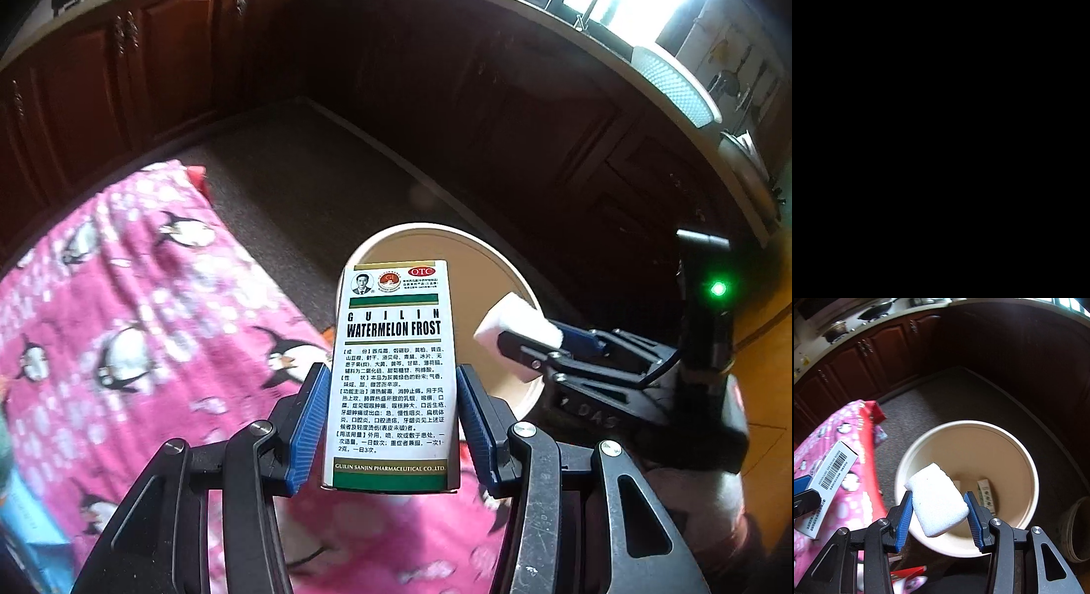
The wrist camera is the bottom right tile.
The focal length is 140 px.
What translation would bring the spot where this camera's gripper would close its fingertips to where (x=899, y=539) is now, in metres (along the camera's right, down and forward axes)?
(-0.020, 0.004, -0.060)

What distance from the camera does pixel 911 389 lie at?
4.240 ft

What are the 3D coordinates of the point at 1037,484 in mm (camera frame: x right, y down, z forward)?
(173, 64, 203)

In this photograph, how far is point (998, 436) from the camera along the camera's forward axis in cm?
28.3

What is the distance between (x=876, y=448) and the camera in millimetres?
935

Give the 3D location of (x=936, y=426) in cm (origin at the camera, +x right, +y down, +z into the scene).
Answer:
(-3.7, -13.4, 94.3)

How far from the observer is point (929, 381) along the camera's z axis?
132.2 centimetres

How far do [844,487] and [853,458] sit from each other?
0.301 ft

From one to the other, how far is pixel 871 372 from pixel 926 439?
3.577 feet

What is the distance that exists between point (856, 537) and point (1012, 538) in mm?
90

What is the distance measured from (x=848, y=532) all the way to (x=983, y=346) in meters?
1.198

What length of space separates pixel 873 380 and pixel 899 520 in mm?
1296

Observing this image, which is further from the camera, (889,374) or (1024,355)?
(889,374)

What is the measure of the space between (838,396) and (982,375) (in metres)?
1.287

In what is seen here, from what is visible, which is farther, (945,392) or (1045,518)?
(945,392)

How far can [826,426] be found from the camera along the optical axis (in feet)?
0.964

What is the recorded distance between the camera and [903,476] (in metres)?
0.258

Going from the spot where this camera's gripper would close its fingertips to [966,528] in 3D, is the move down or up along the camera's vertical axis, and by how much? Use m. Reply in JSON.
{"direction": "down", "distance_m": 0.167}

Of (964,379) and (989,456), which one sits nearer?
(989,456)

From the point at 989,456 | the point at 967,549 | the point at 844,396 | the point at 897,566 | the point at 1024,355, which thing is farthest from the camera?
the point at 844,396

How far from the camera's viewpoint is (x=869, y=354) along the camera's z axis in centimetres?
86.3

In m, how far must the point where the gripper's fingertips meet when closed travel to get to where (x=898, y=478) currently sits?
0.147

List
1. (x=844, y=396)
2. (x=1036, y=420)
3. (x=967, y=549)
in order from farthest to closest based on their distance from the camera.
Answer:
1. (x=844, y=396)
2. (x=1036, y=420)
3. (x=967, y=549)

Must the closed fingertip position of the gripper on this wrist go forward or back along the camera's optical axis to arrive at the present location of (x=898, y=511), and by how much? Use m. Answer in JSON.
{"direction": "back", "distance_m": 0.039}

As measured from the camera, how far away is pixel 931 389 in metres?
1.215

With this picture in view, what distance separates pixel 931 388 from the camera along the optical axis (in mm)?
1224

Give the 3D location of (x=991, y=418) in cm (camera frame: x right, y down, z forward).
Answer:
(32.7, -18.5, 87.9)
